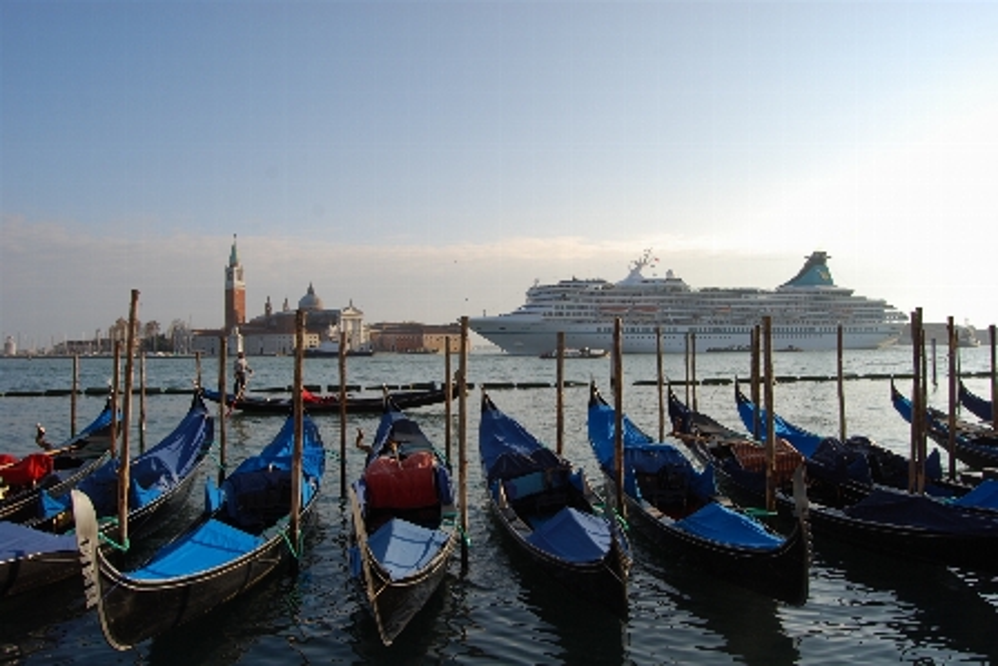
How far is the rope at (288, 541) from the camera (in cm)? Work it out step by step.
Edge pixels: (281, 531), (302, 554)
Real size ≈ 26.0 cm
Size in the image = √((302 − 281)² + (554 − 531)²) = 31 px
Focal length ≈ 870 px
Distance from the camera = focal length × real size / size in the image = 870 × 26.0 / 31 = 729.7 cm
